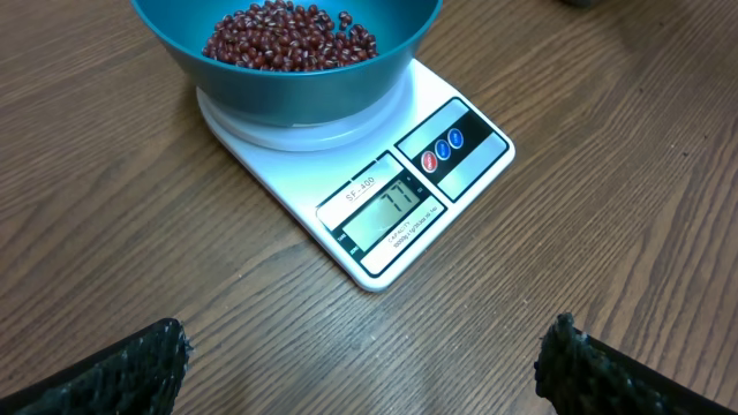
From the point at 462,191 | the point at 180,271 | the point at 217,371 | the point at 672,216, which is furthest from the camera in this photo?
the point at 672,216

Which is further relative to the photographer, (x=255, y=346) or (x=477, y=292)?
(x=477, y=292)

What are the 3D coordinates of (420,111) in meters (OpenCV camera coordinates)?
(0.035, -0.069, 0.264)

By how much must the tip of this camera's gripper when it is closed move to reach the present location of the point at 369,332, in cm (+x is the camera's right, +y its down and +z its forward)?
(0.0, 3.8, 12.2)

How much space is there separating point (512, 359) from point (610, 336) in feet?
0.218

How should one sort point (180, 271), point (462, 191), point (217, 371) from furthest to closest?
point (462, 191) → point (180, 271) → point (217, 371)

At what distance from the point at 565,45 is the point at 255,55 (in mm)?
282

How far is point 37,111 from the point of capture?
26.4 cm

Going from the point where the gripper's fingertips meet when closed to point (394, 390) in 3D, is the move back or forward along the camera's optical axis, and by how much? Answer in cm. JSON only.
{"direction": "forward", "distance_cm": 10.9}

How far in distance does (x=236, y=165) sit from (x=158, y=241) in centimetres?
6.9

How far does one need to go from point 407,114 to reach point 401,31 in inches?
2.14

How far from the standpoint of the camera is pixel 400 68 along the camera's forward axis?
203 mm

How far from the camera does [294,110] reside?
0.196 m

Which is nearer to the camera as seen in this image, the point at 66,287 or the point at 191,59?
the point at 191,59

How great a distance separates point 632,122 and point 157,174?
0.369 metres

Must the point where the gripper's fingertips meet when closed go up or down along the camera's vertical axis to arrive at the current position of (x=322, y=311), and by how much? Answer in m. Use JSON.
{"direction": "down", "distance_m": 0.027}

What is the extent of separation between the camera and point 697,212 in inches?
10.83

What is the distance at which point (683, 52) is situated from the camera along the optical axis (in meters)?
0.355

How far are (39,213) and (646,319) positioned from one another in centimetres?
38.8

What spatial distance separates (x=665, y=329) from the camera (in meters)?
0.234

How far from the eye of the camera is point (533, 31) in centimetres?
34.9

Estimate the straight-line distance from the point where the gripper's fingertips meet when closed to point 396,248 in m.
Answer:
0.130

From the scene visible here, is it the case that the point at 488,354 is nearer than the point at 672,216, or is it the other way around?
the point at 488,354

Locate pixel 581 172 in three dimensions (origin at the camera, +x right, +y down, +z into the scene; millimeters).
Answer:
(159, -28, 281)

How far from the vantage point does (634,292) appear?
242mm

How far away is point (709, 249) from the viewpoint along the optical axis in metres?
0.262

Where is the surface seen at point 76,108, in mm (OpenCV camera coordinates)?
(-213, -72, 268)
